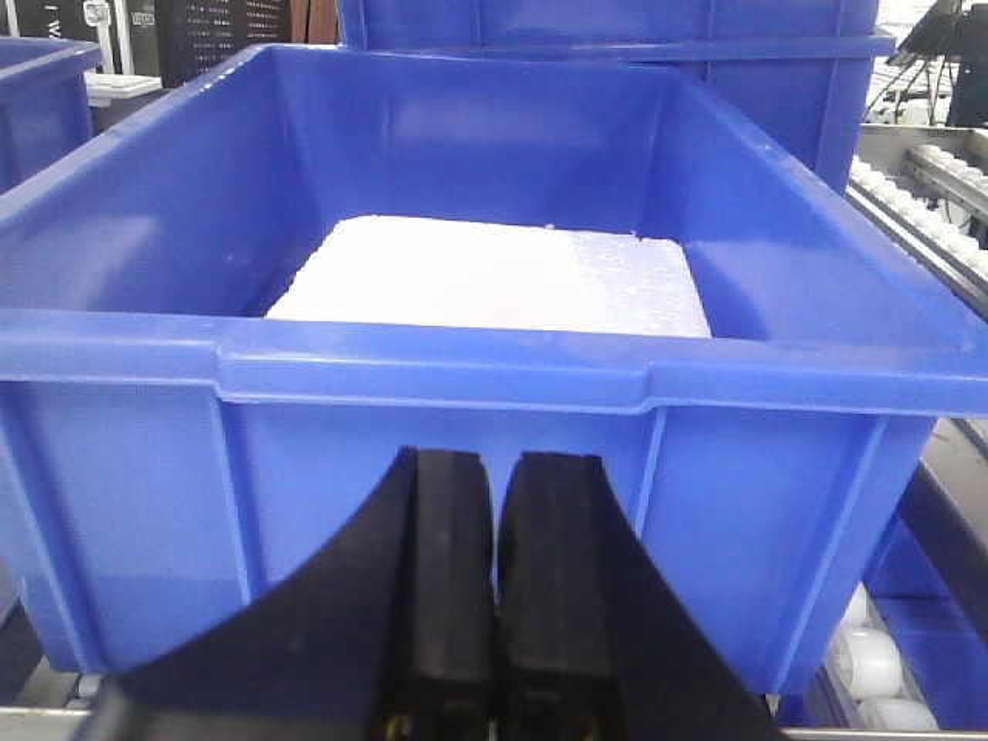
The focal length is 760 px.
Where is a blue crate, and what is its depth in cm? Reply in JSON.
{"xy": [463, 201], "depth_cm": 67.3}
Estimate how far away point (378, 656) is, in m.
0.07
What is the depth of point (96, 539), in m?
0.27
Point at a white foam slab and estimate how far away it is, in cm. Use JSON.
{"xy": [494, 278], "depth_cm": 48.6}
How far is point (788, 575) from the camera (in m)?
0.28
